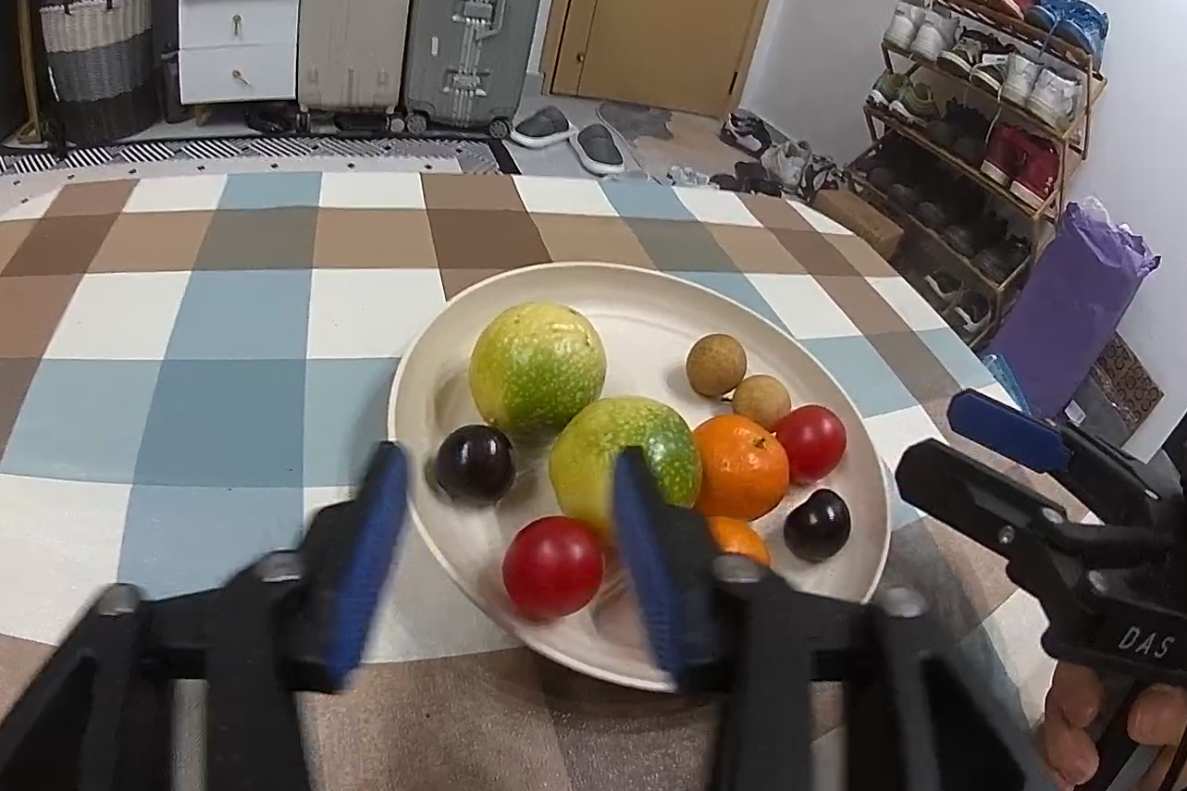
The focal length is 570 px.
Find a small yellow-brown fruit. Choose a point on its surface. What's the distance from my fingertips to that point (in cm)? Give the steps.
Where the fingertips would meet: pixel (508, 461), depth ≈ 13.1 cm
Small yellow-brown fruit: pixel (718, 360), depth ≈ 28.0 cm
Forward = object depth − fingertip depth = 28.0 − 13.1 = 14.9 cm
Right of the fingertips ≈ 10.8 cm
Down from the fingertips ≈ -1.0 cm
Distance = √(forward² + right² + down²) = √(14.9² + 10.8² + (-1.0)²) = 18.4 cm
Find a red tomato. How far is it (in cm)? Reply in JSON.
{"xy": [553, 561], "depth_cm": 17.3}
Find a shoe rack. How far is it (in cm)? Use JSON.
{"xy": [929, 239], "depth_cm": 150.8}
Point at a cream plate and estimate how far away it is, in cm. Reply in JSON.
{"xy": [651, 318], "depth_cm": 32.8}
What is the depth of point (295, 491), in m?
0.216
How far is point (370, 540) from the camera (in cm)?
8.7
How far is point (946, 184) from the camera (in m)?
1.527
